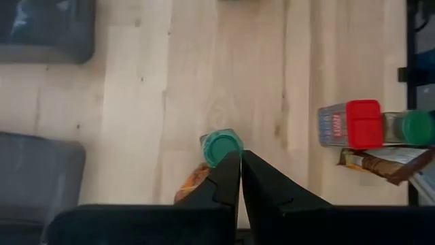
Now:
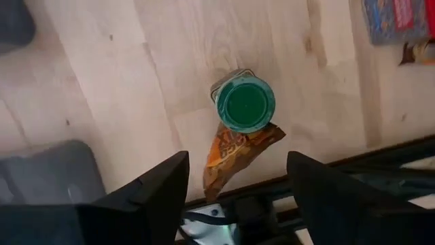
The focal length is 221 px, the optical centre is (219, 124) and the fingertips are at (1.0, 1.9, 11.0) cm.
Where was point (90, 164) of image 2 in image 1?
[80, 165]
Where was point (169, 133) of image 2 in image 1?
[155, 161]
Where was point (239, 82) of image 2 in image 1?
[224, 133]
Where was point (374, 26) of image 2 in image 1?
[321, 132]
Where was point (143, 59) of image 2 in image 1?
[158, 101]
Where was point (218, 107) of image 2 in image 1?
[204, 146]
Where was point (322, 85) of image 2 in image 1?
[281, 160]
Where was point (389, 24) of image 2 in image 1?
[329, 133]
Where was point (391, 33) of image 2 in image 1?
[330, 139]
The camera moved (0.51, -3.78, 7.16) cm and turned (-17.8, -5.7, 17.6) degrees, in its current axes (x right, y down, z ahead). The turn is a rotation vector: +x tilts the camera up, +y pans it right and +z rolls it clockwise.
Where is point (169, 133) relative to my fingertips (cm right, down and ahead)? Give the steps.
Same point in image 1: (155, 161)
Lens distortion: small
Corrected for the turn = (155, 161) rotated by (17.8, 5.7, -17.6) degrees = (182, 107)
Shift in y = 107 − 133 = -26 px
Pixels from centre = 107 − 124 = -17 px
Depth = (focal length × move down − pixels from centre × move ahead) ÷ shift = (221 × (-3.78) − (-17) × 7.16) ÷ (-26) = (-835.38 − (-121.72)) ÷ (-26) = -713.66 ÷ (-26) = 27.4 cm
Right of the camera = (x − centre x) × depth ÷ focal length = (169 − 219) × 27.4 ÷ 221 = -6.2 cm
Down from the camera = (y − centre y) × depth ÷ focal length = (133 − 124) × 27.4 ÷ 221 = 1.1 cm
From the fingertips = (right, down, depth) − fingertips = (-6.2, 1.1, 27.4) − (1.0, 1.9, 11.0) = (-7.2, -0.8, 16.4) cm
Between the fingers? no
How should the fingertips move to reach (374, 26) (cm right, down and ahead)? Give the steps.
Same point in image 1: (321, 132)
Lens distortion: small
Corrected for the turn = (321, 132) rotated by (17.8, 5.7, -17.6) degrees = (343, 22)
Shift in x = 343 − 374 = -31 px
Pixels from centre = 343 − 219 = 124 px
Depth = (focal length × move right − pixels from centre × move ahead) ÷ shift = (221 × 0.51 − 124 × 7.16) ÷ (-31) = (112.71 − 887.84) ÷ (-31) = -775.13 ÷ (-31) = 25.0 cm
Right of the camera ≈ 17.8 cm
Down from the camera ≈ -11.2 cm
From the fingertips = (right, down, depth) − fingertips = (17.8, -11.2, 25.0) − (1.0, 1.9, 11.0) = (16.8, -13.1, 14.0) cm
Between the fingers? no
